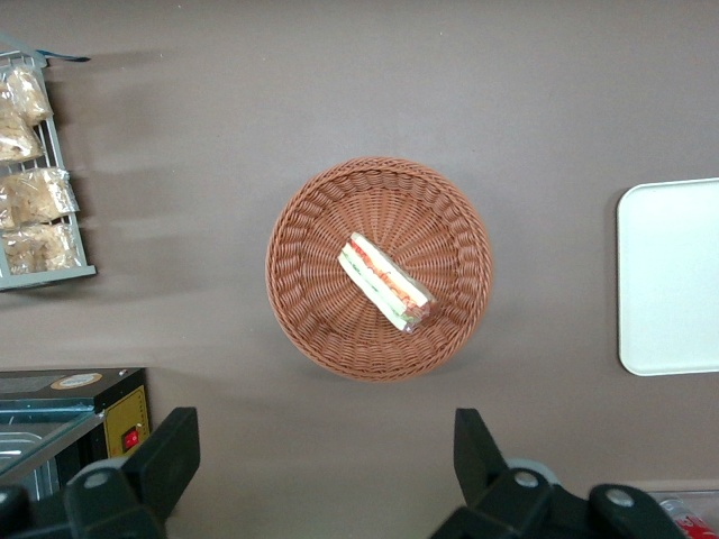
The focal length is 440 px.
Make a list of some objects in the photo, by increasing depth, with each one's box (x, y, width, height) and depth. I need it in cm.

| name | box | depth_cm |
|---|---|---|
| black toaster oven | [0, 368, 151, 132] | 53.1 |
| packaged bread | [338, 232, 98, 102] | 53.1 |
| packaged bread | [6, 65, 47, 61] | 57.6 |
| white tray | [618, 179, 101, 197] | 58.9 |
| packaged bread | [0, 179, 17, 51] | 59.2 |
| brown wicker basket | [266, 157, 226, 225] | 59.7 |
| packaged bread | [6, 167, 73, 56] | 60.1 |
| packaged bread | [2, 223, 80, 52] | 60.5 |
| gray metal rack | [0, 33, 97, 258] | 61.6 |

